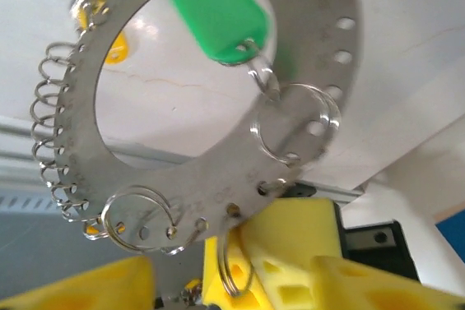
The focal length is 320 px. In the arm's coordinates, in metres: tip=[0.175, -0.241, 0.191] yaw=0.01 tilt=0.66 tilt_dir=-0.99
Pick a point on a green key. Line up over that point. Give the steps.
Green key: at (220, 11)
Spot straight below the gripper: (220, 249)
Gap right in the image ≈ 0.024 m
Gap up in the image ≈ 0.038 m
Image right, in the arm's axes = (cos(yaw), sin(yaw)) = (cos(0.01), sin(0.01)) = (1.000, 0.010)
Image up, in the arm's axes = (-sin(yaw), cos(yaw)) = (-0.010, 1.000)
Move = gap right × image right + gap up × image up = 0.024 × (1.000, 0.010) + 0.038 × (-0.010, 1.000) = (0.024, 0.038) m
New position = tip + move = (0.175, -0.241) + (0.024, 0.038) = (0.199, -0.203) m
Distance to move = √(0.024² + 0.038²) = 0.045 m
Already lined up (within 0.02 m)? 0.045 ≥ 0.02, so no
